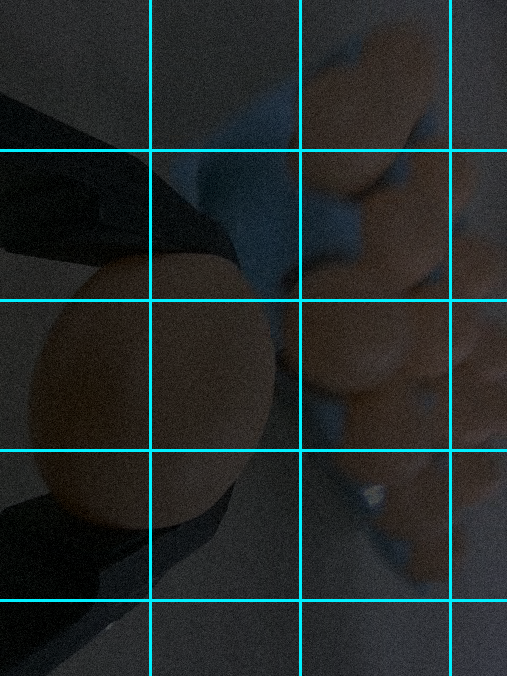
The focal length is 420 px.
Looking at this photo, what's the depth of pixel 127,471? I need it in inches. 2.4
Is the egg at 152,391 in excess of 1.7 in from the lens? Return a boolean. true
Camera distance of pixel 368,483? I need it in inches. 6.2
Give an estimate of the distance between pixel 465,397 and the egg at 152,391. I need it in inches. 7.3
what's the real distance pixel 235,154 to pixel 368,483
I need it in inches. 5.0
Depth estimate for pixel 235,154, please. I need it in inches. 5.0
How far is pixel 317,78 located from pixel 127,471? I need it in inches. 5.2
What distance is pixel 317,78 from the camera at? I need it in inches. 5.2
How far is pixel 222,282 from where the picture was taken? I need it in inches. 2.8
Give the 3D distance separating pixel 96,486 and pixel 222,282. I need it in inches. 1.5
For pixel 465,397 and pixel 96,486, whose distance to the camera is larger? pixel 465,397
